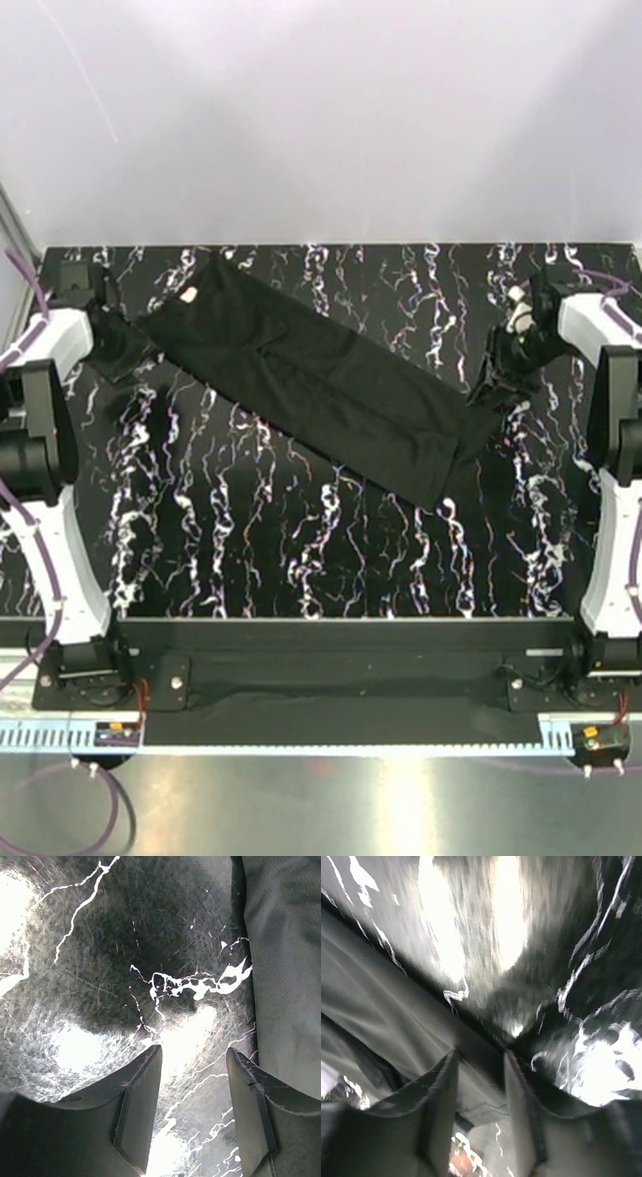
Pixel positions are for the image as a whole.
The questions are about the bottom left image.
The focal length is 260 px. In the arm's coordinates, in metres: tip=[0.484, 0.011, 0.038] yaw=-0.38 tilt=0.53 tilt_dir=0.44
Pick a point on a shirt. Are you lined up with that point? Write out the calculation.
Shirt: pixel (318, 956)
Going straight down, the gripper lands at: (180, 1032)
Error right in the picture: about 0.101 m
Error up in the picture: about 0.041 m
Picture right, in the arm's axes = (cos(yaw), sin(yaw)) = (cos(-0.38), sin(-0.38)) = (0.929, -0.371)
Picture up, in the arm's axes = (-sin(yaw), cos(yaw)) = (0.371, 0.929)
Move = error right * picture right + error up * picture up = 0.101 * (0.929, -0.371) + 0.041 * (0.371, 0.929) = (0.109, 0.001) m
New position = tip + move = (0.484, 0.011) + (0.109, 0.001) = (0.593, 0.012) m
Length of the move = sqrt(0.109^2 + 0.001^2) = 0.109 m
Lined up (within 0.02 m)? 0.109 >= 0.02, so no
